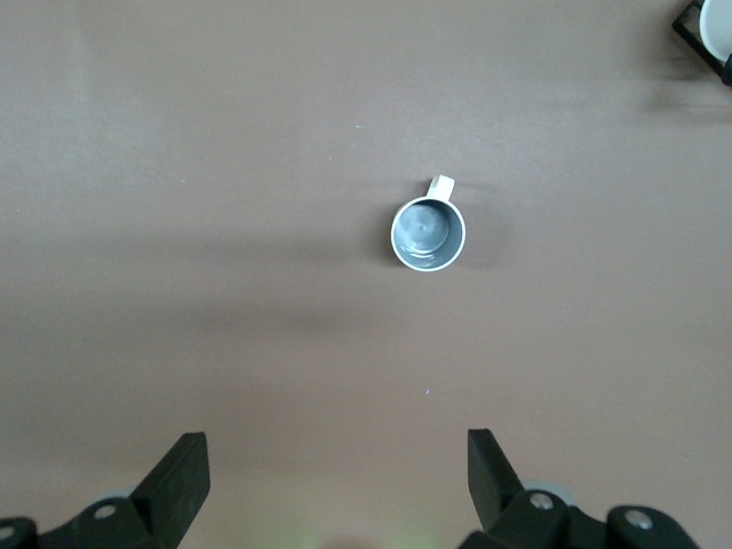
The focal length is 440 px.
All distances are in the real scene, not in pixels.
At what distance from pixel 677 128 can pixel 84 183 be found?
77.6cm

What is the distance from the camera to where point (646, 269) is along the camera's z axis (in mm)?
582

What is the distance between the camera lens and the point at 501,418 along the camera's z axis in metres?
0.634

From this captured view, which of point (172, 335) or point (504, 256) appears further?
point (172, 335)

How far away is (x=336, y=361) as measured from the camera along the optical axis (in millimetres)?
630

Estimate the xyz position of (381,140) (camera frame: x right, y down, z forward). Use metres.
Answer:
(0.016, -0.175, 0.568)

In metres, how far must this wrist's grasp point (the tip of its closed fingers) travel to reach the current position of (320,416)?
0.509

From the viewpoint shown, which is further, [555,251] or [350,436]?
[350,436]

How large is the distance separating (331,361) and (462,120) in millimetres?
369

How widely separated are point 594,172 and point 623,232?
0.090 m

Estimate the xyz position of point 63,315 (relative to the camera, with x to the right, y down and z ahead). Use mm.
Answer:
(-443, 56, 636)

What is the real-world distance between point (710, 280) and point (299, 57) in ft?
1.999

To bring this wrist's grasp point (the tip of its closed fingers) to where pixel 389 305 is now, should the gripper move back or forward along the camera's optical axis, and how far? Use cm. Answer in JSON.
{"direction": "forward", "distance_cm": 44.7}

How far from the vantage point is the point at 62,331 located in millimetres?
641

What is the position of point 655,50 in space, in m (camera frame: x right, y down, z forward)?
(0.347, -0.272, 0.529)

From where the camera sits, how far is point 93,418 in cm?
66.8

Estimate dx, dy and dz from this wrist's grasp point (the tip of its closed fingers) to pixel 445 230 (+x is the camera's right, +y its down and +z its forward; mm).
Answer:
(109, -119, 405)

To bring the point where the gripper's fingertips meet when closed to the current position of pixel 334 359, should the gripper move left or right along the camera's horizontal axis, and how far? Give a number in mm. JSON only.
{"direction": "left", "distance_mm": 38}

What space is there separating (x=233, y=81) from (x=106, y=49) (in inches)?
6.63

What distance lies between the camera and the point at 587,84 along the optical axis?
541 mm

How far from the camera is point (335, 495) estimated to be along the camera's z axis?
0.673 m

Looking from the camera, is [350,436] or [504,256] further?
[350,436]

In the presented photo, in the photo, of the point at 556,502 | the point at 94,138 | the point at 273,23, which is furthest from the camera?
the point at 94,138

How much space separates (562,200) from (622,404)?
0.304 meters

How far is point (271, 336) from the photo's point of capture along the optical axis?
62.7cm

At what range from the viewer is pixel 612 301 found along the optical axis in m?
0.593

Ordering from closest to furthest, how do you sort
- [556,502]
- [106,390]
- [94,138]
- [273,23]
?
[556,502] → [273,23] → [94,138] → [106,390]
